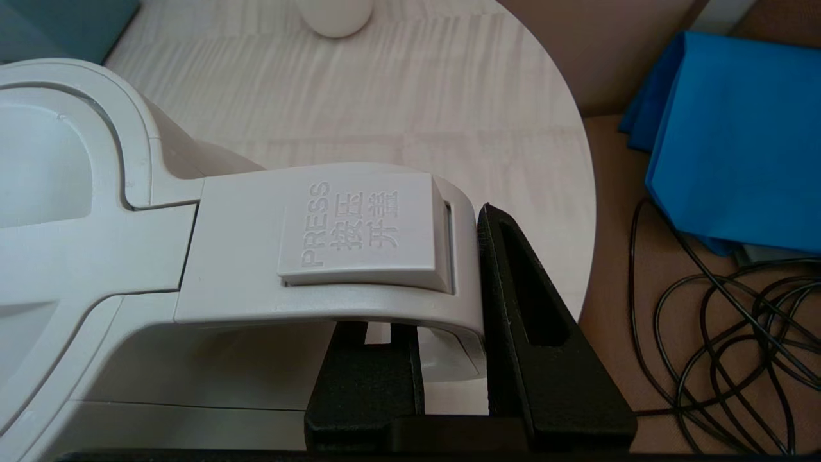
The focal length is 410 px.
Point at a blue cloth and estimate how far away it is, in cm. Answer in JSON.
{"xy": [722, 116], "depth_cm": 48.0}
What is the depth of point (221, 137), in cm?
37.2
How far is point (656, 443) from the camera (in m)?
0.479
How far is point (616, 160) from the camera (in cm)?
63.9
